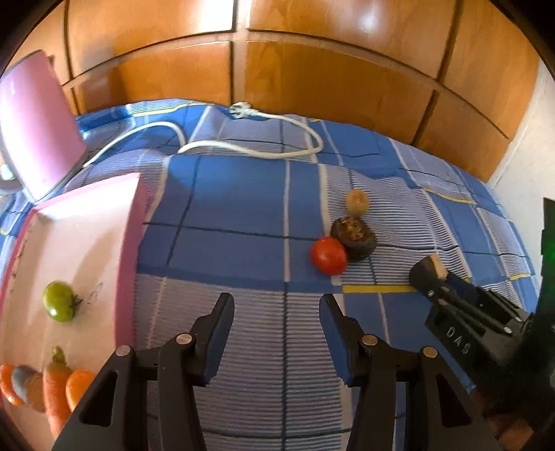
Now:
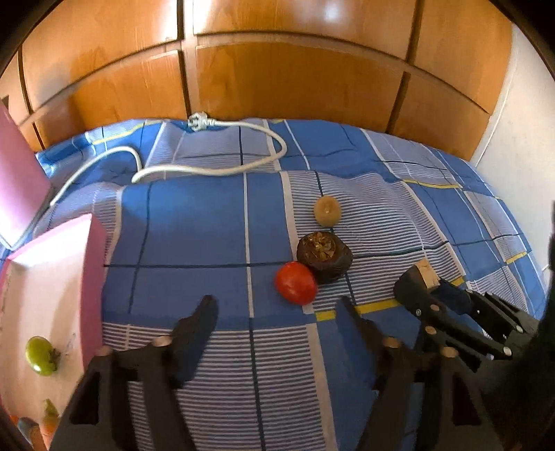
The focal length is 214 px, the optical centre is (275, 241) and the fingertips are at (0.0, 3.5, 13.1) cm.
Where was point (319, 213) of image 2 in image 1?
[350, 203]
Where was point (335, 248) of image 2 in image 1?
[364, 231]
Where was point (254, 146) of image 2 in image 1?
[293, 139]
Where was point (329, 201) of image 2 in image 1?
[360, 193]
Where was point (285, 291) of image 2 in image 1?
[318, 260]
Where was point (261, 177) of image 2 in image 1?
[301, 165]
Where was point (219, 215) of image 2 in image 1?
[261, 191]
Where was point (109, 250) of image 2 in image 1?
[149, 210]
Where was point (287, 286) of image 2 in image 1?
[321, 257]
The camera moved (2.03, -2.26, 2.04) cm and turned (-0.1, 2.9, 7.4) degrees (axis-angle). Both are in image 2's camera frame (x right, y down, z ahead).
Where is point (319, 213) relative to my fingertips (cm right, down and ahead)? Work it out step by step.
In image 1: (350, 203)
Lens distortion: too large to triangulate
Estimated depth ≈ 18.4 cm
Right of the camera = (x − centre x) × depth ÷ focal length = (319 − 275) × 18.4 ÷ 214 = 3.8 cm
Down from the camera = (y − centre y) × depth ÷ focal length = (213 − 241) × 18.4 ÷ 214 = -2.4 cm
Offset = (right, down, depth) − fingertips = (3.8, -2.4, 18.4) − (0.0, 3.5, 13.1) = (3.8, -5.9, 5.3) cm
Is that point where the fingertips would close? no
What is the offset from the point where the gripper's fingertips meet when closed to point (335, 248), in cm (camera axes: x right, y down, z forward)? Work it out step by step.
In image 1: (364, 231)
Lens distortion: small
Without the rotation = (364, 231) rotated by (0.1, -2.9, -7.4) degrees = (350, 220)
Disparity in y = 220 − 248 = -28 px
Pixels from centre = 220 − 241 = -21 px
Depth = (focal length × move down − pixels from centre × move ahead) ÷ disparity = (214 × (-2.26) − (-21) × 2.04) ÷ (-28) = (-483.64 − (-42.84)) ÷ (-28) = -440.8 ÷ (-28) = 15.7 cm
Right of the camera = (x − centre x) × depth ÷ focal length = (335 − 275) × 15.7 ÷ 214 = 4.4 cm
Down from the camera = (y − centre y) × depth ÷ focal length = (248 − 241) × 15.7 ÷ 214 = 0.5 cm
Offset = (right, down, depth) − fingertips = (4.4, 0.5, 15.7) − (0.0, 3.5, 13.1) = (4.4, -3.0, 2.6) cm
Is that point where the fingertips would close? no
